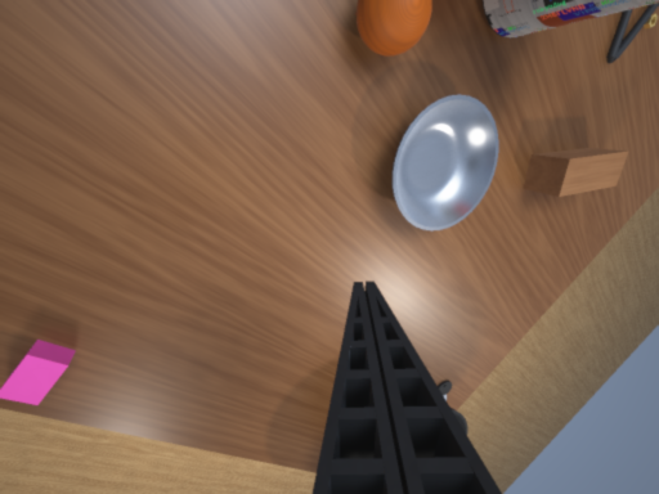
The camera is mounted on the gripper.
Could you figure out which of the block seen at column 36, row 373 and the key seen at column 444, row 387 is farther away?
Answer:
the key
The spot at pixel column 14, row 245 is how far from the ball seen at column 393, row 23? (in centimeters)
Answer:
23.7 cm
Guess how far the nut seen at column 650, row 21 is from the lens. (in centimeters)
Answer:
28.1 cm
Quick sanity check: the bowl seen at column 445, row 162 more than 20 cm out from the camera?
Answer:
yes
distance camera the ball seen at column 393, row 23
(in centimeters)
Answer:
16.1 cm
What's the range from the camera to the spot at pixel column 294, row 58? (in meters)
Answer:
0.182 m
